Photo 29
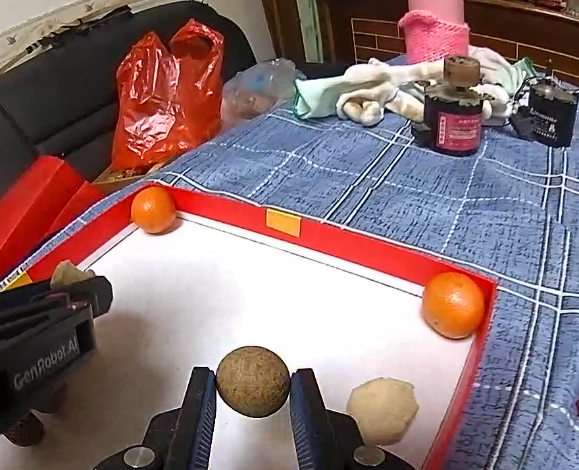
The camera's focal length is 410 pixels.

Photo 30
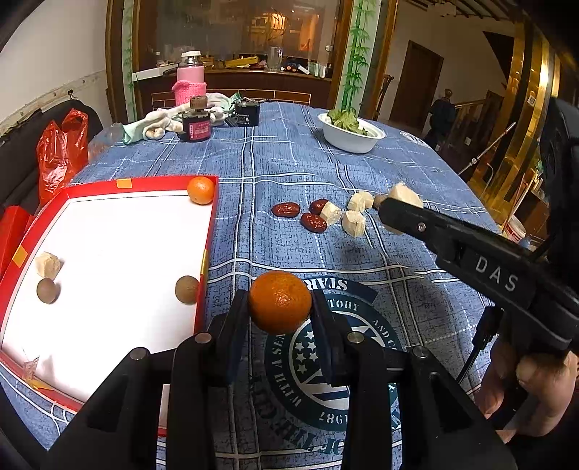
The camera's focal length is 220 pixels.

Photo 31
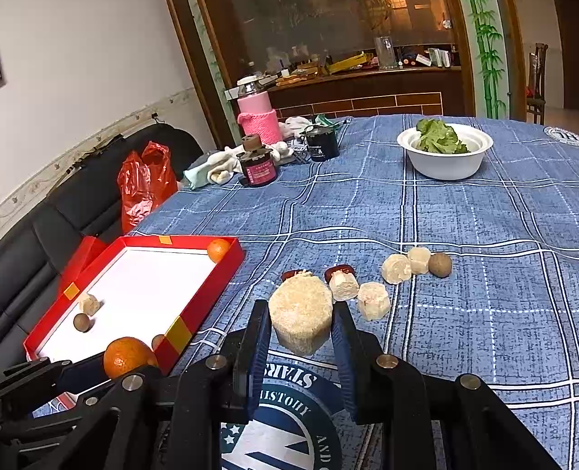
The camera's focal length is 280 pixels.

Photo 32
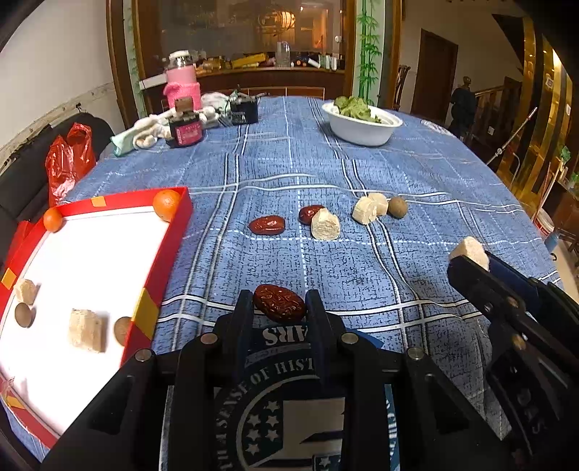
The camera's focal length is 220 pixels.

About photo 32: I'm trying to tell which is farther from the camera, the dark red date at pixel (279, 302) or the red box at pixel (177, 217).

The red box

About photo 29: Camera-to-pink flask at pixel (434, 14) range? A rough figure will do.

About 393 millimetres

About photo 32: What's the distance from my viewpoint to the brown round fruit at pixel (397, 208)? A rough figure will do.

About 208 millimetres

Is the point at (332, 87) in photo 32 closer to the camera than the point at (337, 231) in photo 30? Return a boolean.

False

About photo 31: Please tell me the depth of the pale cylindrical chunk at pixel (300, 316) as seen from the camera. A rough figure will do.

About 104 millimetres

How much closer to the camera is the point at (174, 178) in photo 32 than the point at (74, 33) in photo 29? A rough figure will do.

783 millimetres

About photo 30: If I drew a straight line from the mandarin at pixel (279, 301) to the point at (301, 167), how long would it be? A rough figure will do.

About 279 millimetres

